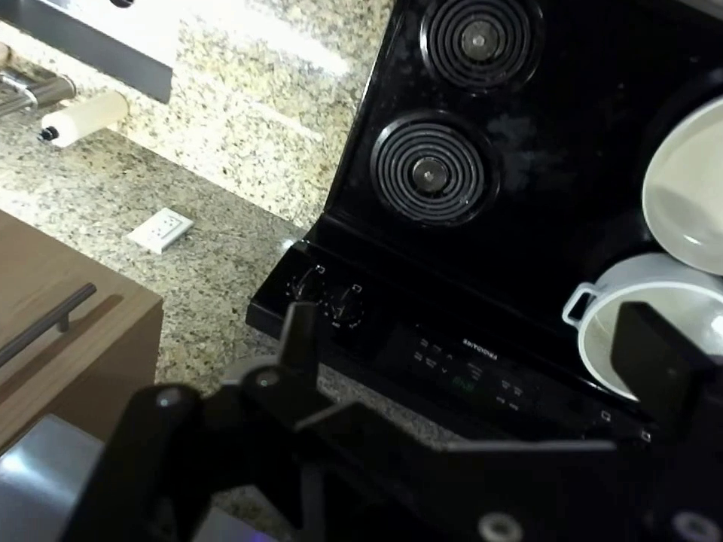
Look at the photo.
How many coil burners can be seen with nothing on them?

Two burners

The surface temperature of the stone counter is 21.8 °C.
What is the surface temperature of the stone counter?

21.8 °C

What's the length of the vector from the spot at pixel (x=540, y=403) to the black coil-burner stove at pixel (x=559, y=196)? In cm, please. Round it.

35 cm

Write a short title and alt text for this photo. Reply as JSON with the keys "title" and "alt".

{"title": "Kitchen stove and counter", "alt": "A black electric stove with white cookware on it, beside a speckled stone counter and a wooden cabinet, with dark gripper parts in the foreground."}

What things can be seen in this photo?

There is a black stove, white cookware, a speckled stone counter, a white wall outlet, a wooden cabinet with a dark handle, and part of a dark gripper.

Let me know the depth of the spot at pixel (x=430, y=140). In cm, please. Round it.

94 cm

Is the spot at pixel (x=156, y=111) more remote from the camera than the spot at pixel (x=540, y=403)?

Yep

